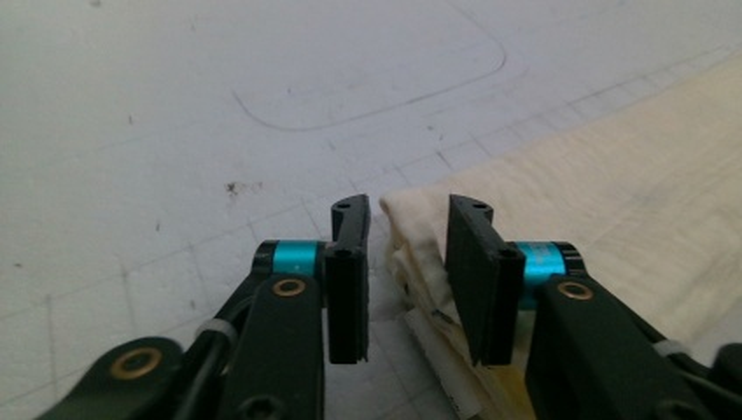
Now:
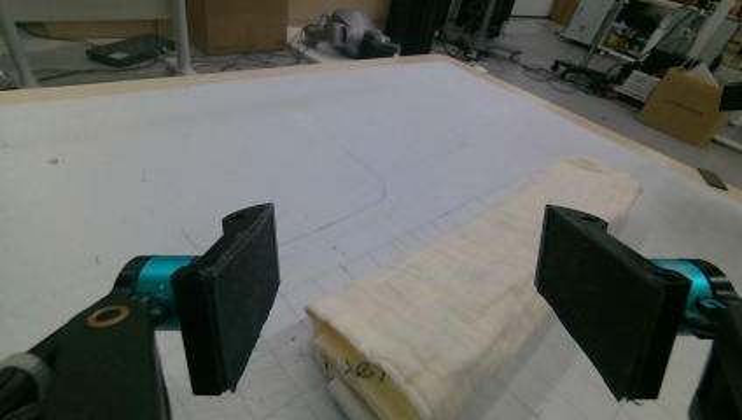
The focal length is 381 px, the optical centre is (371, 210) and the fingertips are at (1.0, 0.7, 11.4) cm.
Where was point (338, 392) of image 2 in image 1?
[419, 328]
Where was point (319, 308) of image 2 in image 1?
[399, 208]
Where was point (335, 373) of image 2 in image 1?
[417, 304]
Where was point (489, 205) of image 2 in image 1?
[662, 87]
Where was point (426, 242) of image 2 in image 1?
[562, 130]
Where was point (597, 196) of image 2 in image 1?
out of view
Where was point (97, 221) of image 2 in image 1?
[136, 75]
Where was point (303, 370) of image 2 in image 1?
[375, 288]
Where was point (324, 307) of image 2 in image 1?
[406, 206]
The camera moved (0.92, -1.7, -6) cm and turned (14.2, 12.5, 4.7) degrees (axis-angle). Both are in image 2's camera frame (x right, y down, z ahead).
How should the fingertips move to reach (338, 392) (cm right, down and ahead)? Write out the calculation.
Match in image 1: (419, 328)
Lens distortion: small
With the camera's turn undone = (419, 328) rotated by (-14.2, -12.5, -4.7) degrees = (351, 440)
Shift in y = 440 − 392 = 48 px
Pixels from centre = 440 − 210 = 230 px
Depth = (focal length × move down − pixels from centre × move ahead) / shift = (381 × (-1.7) − 230 × (-6)) / 48 = (-647.7 − (-1380)) / 48 = 732.3 / 48 = 15.3 cm
Right of the camera = (x − centre x) × depth / focal length = (338 − 371) × 15.3 / 381 = -1.3 cm
Down from the camera = (y − centre y) × depth / focal length = (392 − 210) × 15.3 / 381 = 7.3 cm
Offset = (right, down, depth) − fingertips = (-1.3, 7.3, 15.3) − (1.0, 0.7, 11.4) = (-2.3, 6.6, 3.9) cm
Would closing now pinch that exact spot? no
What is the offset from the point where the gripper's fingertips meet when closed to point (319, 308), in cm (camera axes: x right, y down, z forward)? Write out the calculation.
Match in image 1: (399, 208)
Lens distortion: small
With the camera's turn undone = (399, 208) rotated by (-14.2, -12.5, -4.7) degrees = (318, 306)
Shift in y = 306 − 308 = -2 px, too small to triangulate
Depth ≈ 16.0 cm
Right of the camera = (x − centre x) × depth / focal length = (319 − 371) × 16.0 / 381 = -2.2 cm
Down from the camera = (y − centre y) × depth / focal length = (308 − 210) × 16.0 / 381 = 4.1 cm
Offset = (right, down, depth) − fingertips = (-2.2, 4.1, 16.0) − (1.0, 0.7, 11.4) = (-3.2, 3.4, 4.6) cm
Would closing now pinch that exact spot? no
